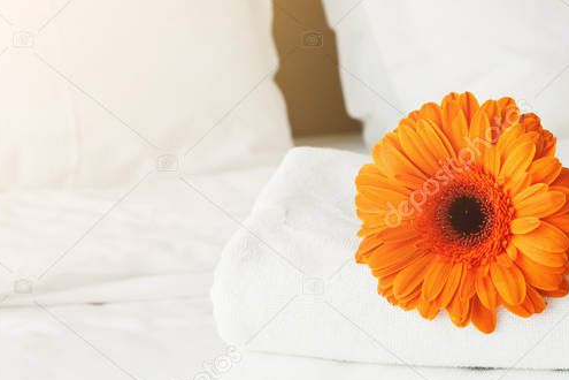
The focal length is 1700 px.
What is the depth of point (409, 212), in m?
0.779
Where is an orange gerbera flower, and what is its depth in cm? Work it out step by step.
Position in the image: (468, 212)
Edges: (398, 126), (545, 304)
Size in pixels = sqrt((545 - 398)**2 + (304 - 126)**2) = 231 px
True size ~ 10.6 cm
Depth = focal length * true size / size in pixels = 1700 * 10.6 / 231 = 78.0 cm
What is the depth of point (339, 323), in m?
0.782
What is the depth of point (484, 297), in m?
0.760
